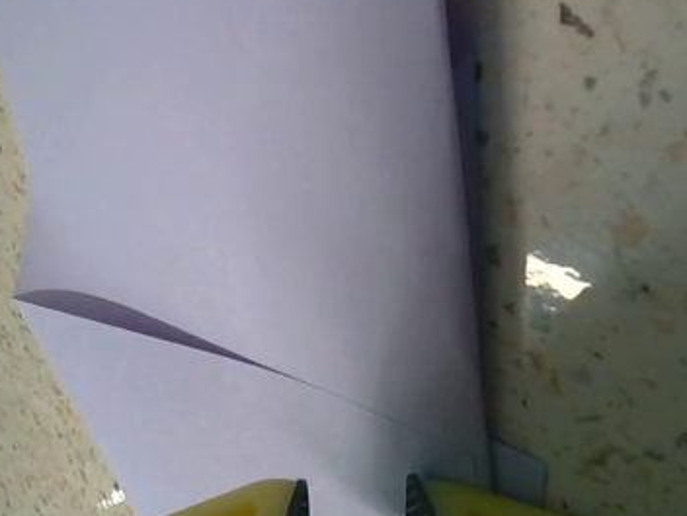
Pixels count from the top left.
The distance from the point at (504, 227) to the paper at (229, 49) is 4.3 centimetres.
The distance from the point at (135, 88) to the point at (172, 397) is 5.6 centimetres.
The distance from the point at (582, 483) to the point at (416, 458) is 2.2 centimetres.
The distance from the point at (34, 270) to the point at (231, 278) is 7.2 centimetres.
Checking the point at (34, 270) against the point at (416, 458), the one with less depth is the point at (416, 458).
From the look of it, the paper at (229, 49) is 9.7 centimetres from the camera.
